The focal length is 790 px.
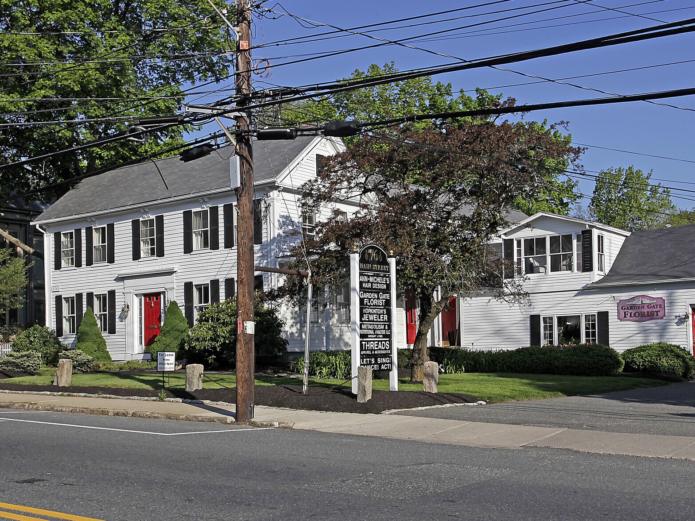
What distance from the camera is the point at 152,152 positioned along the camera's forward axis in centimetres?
3961

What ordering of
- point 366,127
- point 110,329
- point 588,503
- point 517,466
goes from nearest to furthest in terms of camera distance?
point 588,503 < point 517,466 < point 366,127 < point 110,329

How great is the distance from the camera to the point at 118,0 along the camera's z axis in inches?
1626

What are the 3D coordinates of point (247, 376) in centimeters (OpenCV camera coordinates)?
(-197, 228, 1563)

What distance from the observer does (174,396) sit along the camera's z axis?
63.6ft

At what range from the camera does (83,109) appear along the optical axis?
36.7 m

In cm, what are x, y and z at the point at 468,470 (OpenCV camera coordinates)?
(150, 261, 981)

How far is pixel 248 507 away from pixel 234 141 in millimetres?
9573

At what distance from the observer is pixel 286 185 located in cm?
2942

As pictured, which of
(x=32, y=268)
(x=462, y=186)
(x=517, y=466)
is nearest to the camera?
(x=517, y=466)

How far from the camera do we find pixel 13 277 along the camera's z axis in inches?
1351

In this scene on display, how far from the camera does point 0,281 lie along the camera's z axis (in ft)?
112

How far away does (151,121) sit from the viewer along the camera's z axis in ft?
56.4

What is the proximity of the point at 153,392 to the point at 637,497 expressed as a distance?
1439 centimetres

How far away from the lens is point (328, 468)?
995 centimetres

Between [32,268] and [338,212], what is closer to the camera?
[338,212]

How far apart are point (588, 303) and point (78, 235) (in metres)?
22.6

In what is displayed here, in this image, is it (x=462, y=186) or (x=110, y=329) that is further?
(x=110, y=329)

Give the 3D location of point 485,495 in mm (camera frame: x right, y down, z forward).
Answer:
(1433, 2444, 8204)

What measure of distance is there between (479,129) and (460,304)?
1474 centimetres

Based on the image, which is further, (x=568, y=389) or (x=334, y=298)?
(x=334, y=298)

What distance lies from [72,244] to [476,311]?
18.8 m

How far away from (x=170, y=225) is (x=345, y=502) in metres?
26.0
